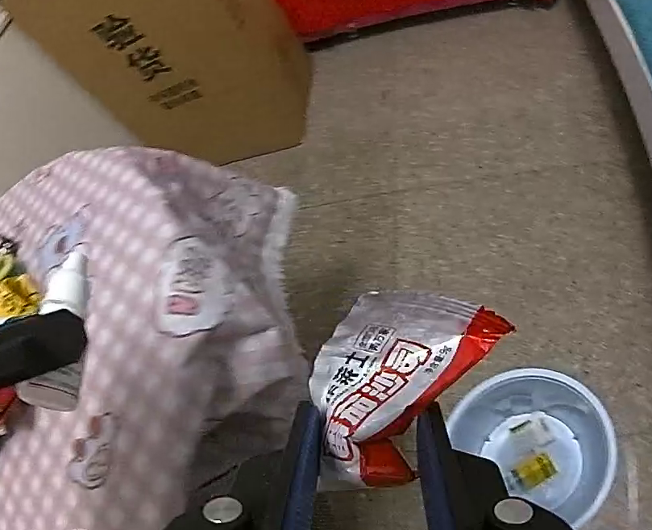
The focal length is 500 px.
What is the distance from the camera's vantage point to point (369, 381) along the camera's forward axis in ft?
0.386

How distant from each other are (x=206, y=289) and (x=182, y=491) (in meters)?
0.143

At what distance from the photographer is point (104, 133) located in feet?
4.077

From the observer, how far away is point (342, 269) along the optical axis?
44.28 inches

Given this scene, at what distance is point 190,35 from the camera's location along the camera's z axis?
1024mm

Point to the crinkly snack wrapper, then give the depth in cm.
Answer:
(389, 393), 11.5 cm

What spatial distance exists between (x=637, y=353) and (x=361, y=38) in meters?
1.197

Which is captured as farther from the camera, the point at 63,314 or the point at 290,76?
the point at 290,76

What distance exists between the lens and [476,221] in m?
1.040

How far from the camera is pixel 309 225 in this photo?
3.992ft

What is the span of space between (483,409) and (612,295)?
390mm

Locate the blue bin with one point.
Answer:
(592,441)

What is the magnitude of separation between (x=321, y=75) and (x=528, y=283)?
90.3 centimetres

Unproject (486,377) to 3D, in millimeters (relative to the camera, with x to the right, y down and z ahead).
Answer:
(303, 211, 894)

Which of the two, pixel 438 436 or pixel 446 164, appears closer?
pixel 438 436

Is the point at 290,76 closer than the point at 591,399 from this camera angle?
No

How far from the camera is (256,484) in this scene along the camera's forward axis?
0.087 meters

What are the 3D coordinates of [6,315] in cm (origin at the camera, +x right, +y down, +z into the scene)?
(-28.8, 4.1, 37.8)

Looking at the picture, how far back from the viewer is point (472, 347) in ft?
0.375
